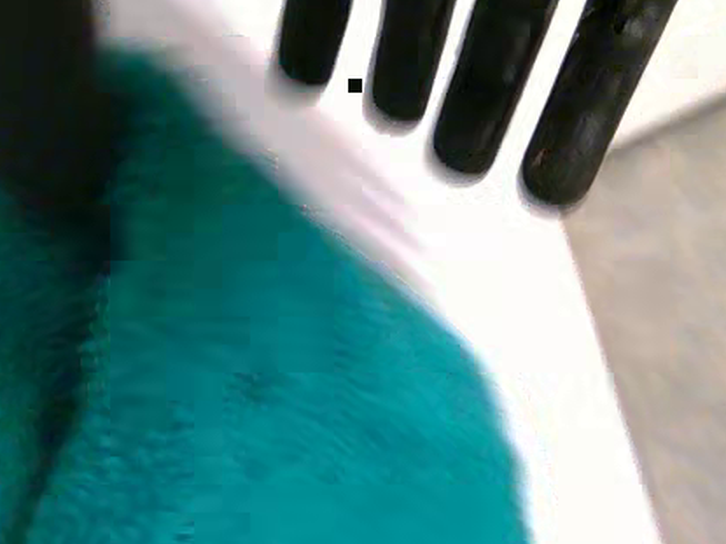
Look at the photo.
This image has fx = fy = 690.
**Question:** Is the point at <595, 231> or is the point at <445, 249> the farther one from the camera?
**Answer:** The point at <595, 231> lies farther out.

**Question:** Which is at a greater distance from the camera, the point at <329, 137> or the point at <590, 329>?
**Answer:** The point at <590, 329> is further.

**Question:** the camera and the point at <723, 18> less than 1000 mm apart? Write 1 for yes and 0 for no.
**Answer:** 1

